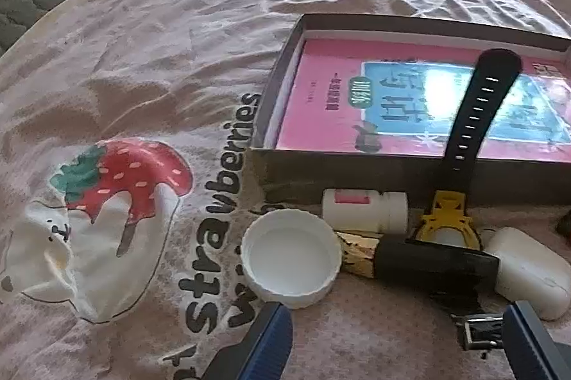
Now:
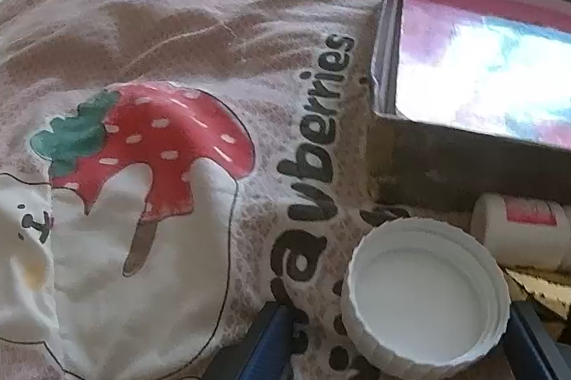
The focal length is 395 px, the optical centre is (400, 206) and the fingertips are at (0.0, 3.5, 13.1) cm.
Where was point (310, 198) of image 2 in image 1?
[222, 202]
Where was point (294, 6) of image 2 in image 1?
[221, 73]
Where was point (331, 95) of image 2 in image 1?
[242, 138]
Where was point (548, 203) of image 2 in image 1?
[368, 190]
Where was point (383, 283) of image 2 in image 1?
[267, 250]
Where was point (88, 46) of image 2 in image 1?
[78, 113]
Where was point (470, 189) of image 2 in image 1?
[319, 187]
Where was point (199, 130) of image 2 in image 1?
[158, 167]
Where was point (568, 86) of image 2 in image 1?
[433, 106]
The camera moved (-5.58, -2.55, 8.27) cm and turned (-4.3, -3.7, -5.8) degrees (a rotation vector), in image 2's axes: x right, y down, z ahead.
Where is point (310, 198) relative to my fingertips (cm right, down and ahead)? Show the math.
In image 1: (222, 202)
Lens distortion: too large to triangulate
Estimated depth ≈ 13.8 cm
Right of the camera = (x − centre x) × depth ÷ focal length = (310 − 400) × 13.8 ÷ 395 = -3.1 cm
Down from the camera = (y − centre y) × depth ÷ focal length = (198 − 206) × 13.8 ÷ 395 = -0.3 cm
From the fingertips = (right, down, depth) − fingertips = (-3.1, -0.3, 13.8) − (0.0, 3.5, 13.1) = (-3.1, -3.8, 0.7) cm
Would the fingertips close on that exact spot? no
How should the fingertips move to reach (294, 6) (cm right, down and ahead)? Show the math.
In image 1: (221, 73)
Lens distortion: too large to triangulate
Estimated depth ≈ 22.4 cm
Right of the camera ≈ -6.9 cm
Down from the camera ≈ -13.0 cm
From the fingertips = (right, down, depth) − fingertips = (-6.9, -13.0, 22.4) − (0.0, 3.5, 13.1) = (-6.9, -16.5, 9.3) cm
Would the fingertips close on that exact spot? no
